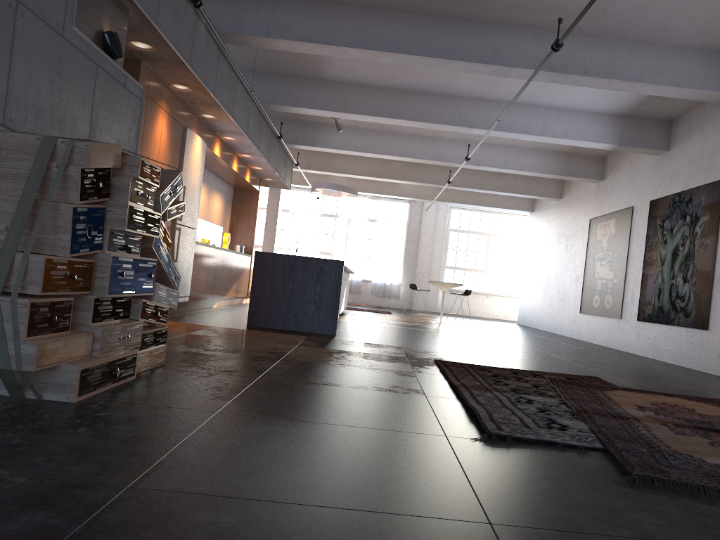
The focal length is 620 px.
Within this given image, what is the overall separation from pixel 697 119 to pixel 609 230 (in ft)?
11.1

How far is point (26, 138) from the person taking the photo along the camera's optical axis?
2931 mm

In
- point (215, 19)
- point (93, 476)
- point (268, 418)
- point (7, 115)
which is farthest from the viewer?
point (215, 19)

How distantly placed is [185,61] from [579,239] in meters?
10.6

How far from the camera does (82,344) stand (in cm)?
304

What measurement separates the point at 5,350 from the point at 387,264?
1911 cm

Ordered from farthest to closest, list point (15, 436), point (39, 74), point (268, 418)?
point (39, 74)
point (268, 418)
point (15, 436)

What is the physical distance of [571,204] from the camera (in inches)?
603

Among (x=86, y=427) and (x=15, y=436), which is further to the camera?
(x=86, y=427)

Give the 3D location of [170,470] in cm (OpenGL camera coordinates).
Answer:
(-72, -62, -206)

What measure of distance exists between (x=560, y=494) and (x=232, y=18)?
687 cm

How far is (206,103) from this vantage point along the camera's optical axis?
25.5 ft

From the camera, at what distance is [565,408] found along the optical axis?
4083 mm

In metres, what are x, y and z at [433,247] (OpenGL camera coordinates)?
(1.64, 1.25, -21.75)

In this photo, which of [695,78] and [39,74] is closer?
[39,74]

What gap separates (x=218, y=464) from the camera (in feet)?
7.17

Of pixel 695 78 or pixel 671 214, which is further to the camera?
pixel 671 214

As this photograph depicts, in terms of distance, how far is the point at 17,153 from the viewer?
2945mm

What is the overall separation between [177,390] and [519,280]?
64.5 ft

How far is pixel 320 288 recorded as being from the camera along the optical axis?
795cm

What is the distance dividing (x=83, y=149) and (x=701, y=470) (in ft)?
10.5

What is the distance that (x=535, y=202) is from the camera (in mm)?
18935

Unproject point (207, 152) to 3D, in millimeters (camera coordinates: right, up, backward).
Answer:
(-2740, 2013, -9537)
